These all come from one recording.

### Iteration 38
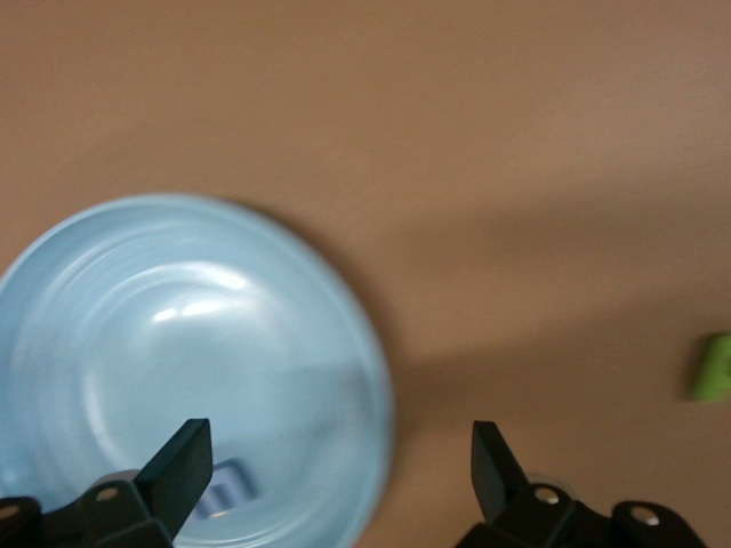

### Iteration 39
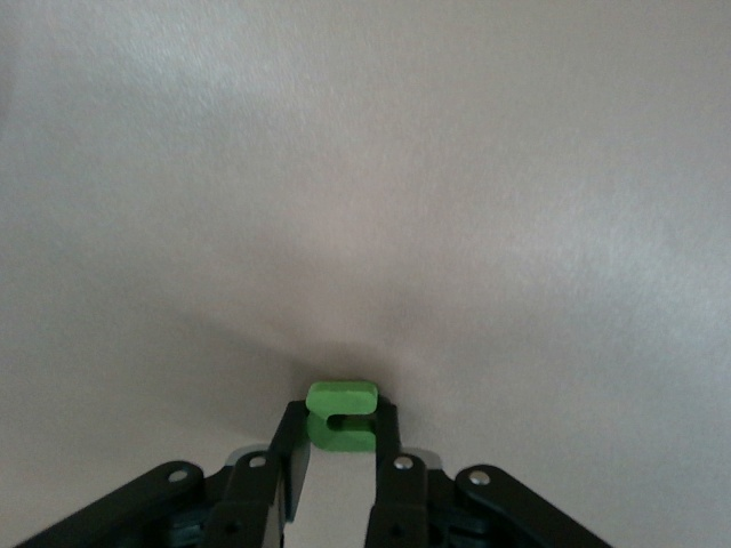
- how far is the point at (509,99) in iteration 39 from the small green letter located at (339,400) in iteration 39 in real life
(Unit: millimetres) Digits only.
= 112
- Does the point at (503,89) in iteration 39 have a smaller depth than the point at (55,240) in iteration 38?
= yes
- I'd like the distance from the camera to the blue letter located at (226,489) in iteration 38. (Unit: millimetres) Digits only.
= 215
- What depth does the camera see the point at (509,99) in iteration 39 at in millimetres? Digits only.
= 140
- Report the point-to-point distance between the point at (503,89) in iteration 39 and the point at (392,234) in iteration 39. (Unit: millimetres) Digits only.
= 58
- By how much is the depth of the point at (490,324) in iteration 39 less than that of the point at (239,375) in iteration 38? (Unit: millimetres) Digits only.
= 64
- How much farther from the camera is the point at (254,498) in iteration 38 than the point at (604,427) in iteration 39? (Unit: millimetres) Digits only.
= 63
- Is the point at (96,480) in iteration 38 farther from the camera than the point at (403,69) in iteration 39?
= yes
